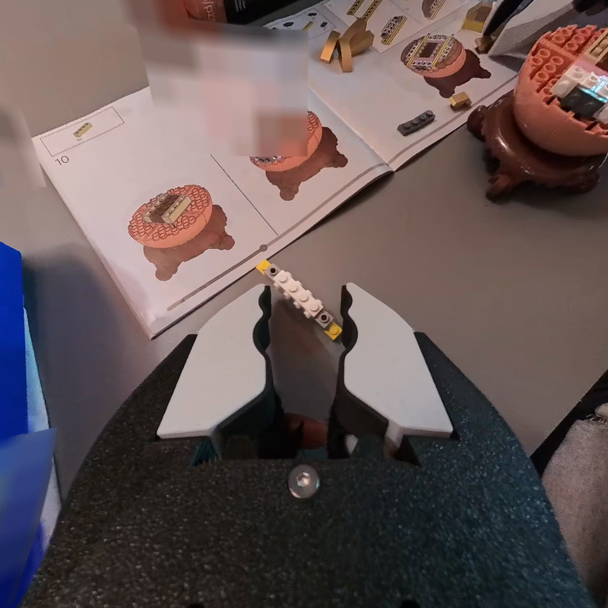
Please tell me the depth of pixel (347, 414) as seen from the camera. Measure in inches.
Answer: The camera is 2.8 in from pixel (347, 414).
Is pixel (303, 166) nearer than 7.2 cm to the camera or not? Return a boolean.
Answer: false
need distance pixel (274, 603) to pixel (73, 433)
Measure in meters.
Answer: Roughly 0.154 m in a straight line.
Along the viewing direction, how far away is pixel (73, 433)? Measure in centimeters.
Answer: I'd estimate 13.4 cm.
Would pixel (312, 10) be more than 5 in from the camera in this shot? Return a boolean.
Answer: true
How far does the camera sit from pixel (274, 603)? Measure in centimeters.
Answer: 3.7 cm.
